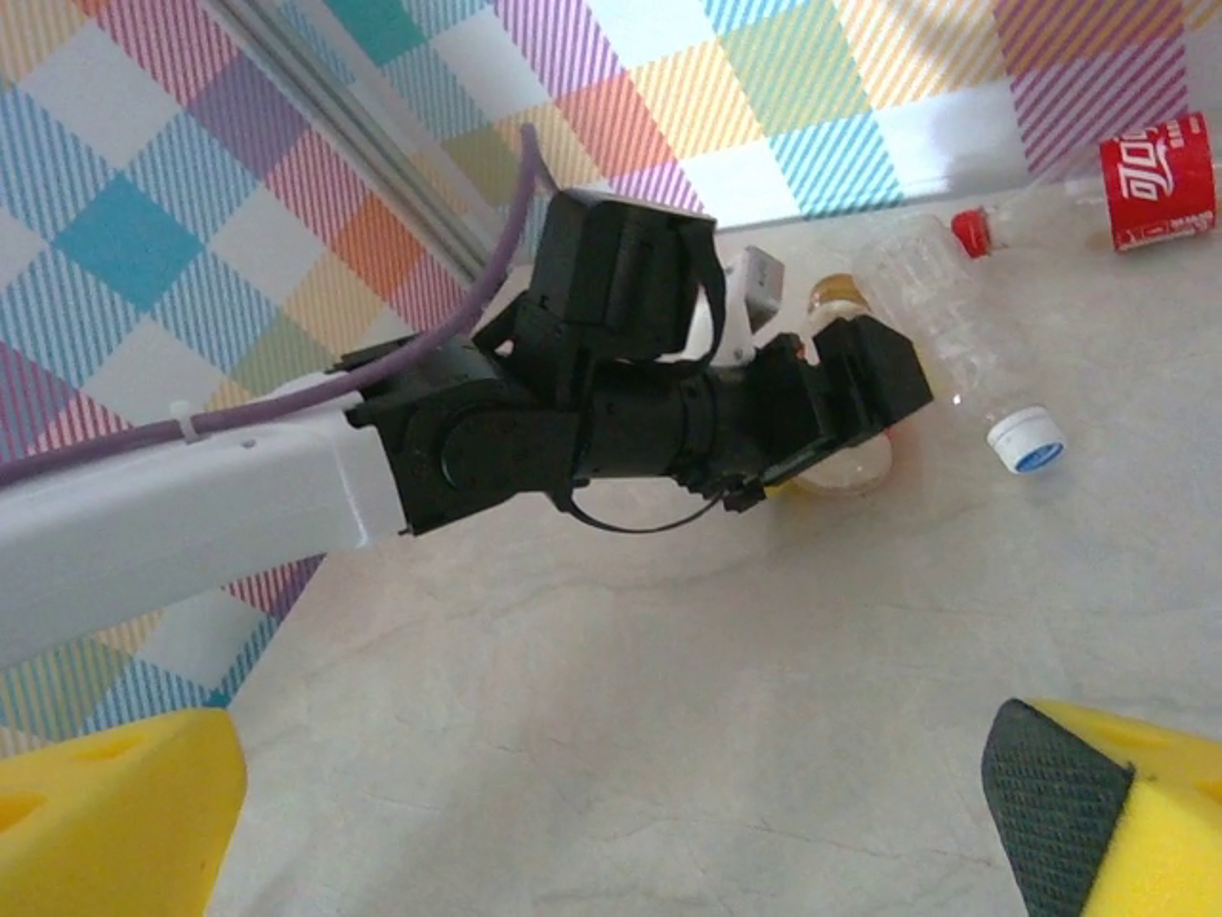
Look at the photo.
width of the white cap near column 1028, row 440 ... 1.2 in
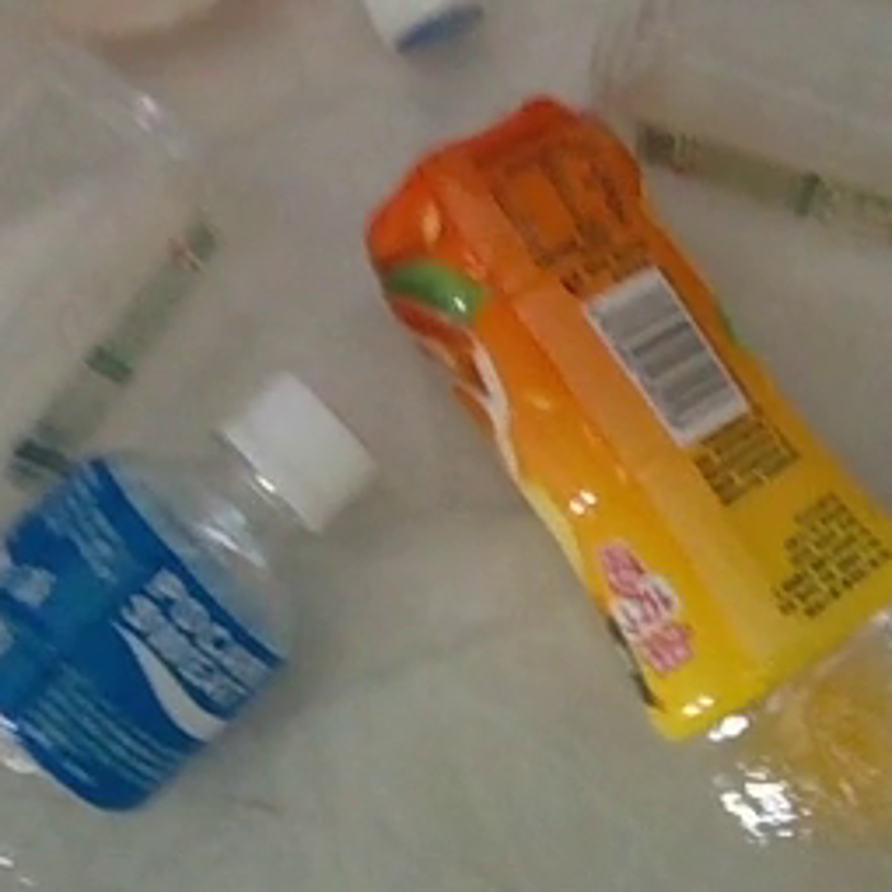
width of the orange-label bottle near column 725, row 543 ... 2.0 in
